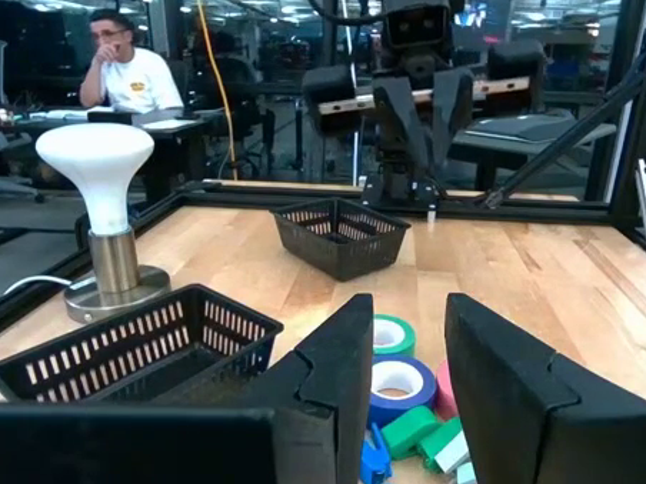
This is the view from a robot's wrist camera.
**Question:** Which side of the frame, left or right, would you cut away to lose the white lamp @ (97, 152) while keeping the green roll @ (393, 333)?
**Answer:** left

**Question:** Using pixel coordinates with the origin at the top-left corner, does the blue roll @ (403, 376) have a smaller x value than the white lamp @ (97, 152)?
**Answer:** no

